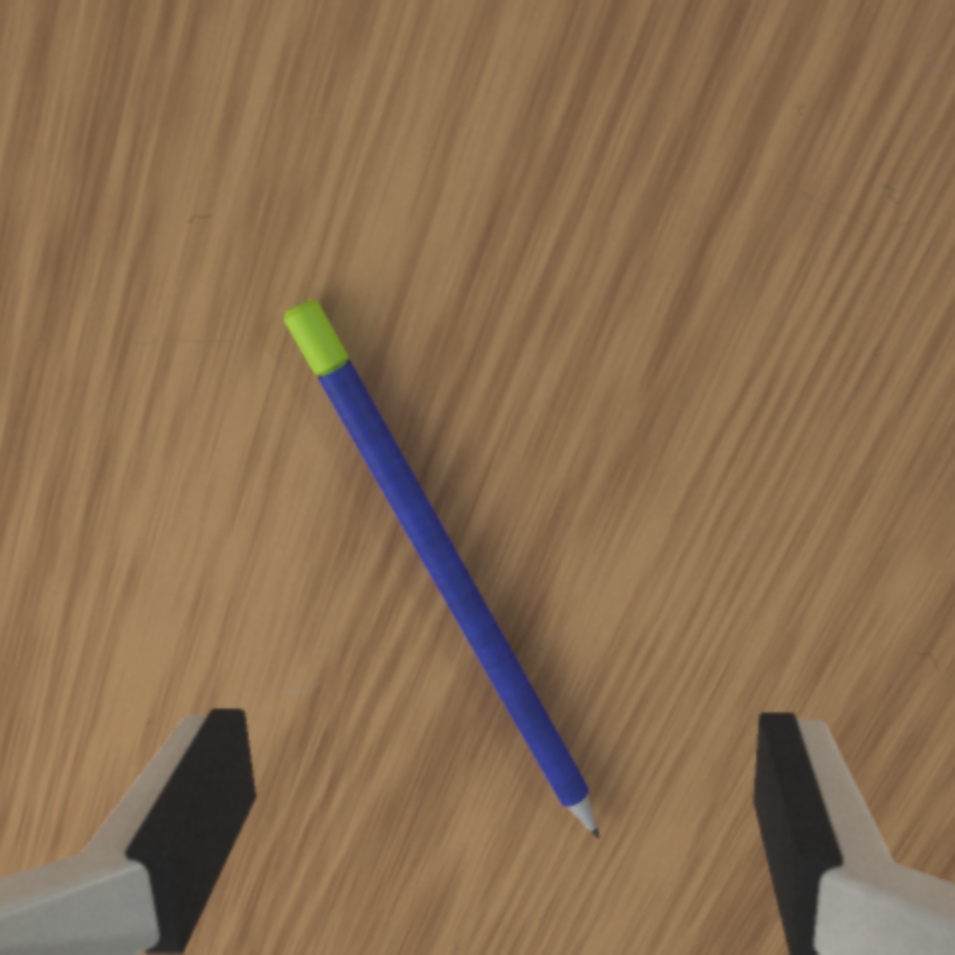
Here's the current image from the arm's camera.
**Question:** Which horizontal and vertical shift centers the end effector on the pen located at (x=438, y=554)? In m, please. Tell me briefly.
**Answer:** Move 0.017 m to the left and 0.003 m up.

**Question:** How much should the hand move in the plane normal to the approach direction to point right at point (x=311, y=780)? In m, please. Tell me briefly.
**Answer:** Correction is 0.050 m to the left and 0.057 m down.

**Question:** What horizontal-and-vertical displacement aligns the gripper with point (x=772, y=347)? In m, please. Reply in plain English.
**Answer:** 0.047 m to the right and 0.044 m up in the gripper frame.

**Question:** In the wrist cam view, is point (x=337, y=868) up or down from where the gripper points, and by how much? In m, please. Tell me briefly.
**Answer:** It's 0.082 m down.

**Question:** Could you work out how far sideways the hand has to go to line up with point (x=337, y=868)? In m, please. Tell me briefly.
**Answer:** Roughly 0.046 m to the left for point (x=337, y=868).

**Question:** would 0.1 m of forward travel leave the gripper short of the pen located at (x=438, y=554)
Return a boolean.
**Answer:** False

